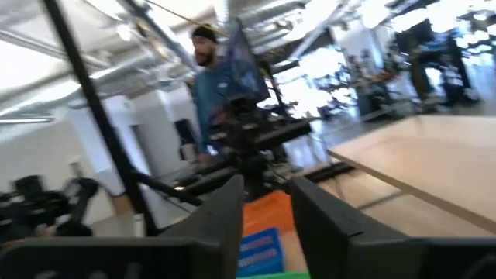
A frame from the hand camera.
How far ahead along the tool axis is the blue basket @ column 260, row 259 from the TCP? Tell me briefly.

The blue basket is 25.4 centimetres ahead.

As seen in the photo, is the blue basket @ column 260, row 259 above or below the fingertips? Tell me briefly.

The blue basket @ column 260, row 259 appears below the fingertips in the photo.

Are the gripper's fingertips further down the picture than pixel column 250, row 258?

No.

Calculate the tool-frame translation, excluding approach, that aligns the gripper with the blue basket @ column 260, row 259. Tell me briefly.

Shift 1.2 centimetres to the right and 30.4 centimetres down.

